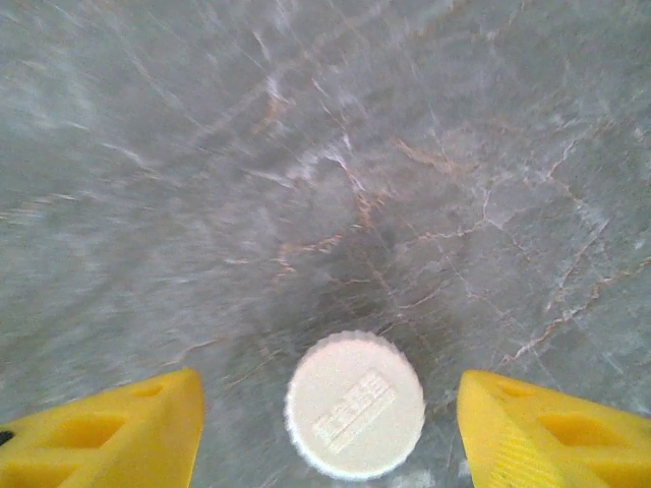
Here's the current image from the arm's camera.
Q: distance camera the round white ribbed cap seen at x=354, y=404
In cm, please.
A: 11.6 cm.
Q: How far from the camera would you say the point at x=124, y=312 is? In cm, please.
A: 13.7 cm.
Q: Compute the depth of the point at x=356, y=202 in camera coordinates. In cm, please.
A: 13.4 cm.
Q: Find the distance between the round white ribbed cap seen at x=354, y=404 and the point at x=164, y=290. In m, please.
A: 0.074 m.
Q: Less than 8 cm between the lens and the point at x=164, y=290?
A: No.
